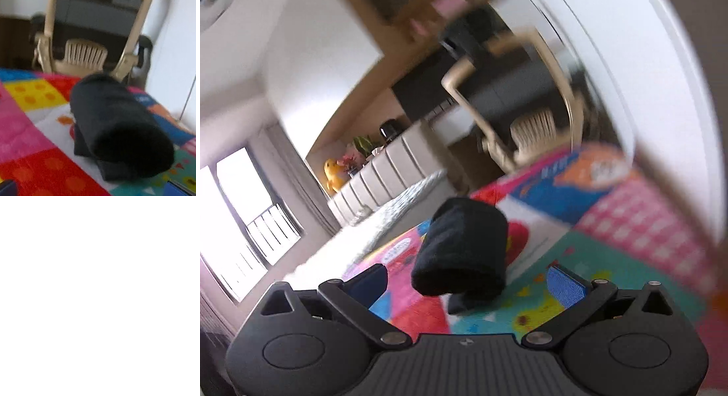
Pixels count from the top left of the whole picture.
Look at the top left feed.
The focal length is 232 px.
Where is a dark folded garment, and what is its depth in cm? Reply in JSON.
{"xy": [119, 129], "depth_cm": 24.9}
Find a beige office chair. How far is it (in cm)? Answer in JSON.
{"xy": [92, 25], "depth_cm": 100.6}
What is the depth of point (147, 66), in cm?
110.4
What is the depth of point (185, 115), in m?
0.69
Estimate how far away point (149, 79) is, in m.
1.07
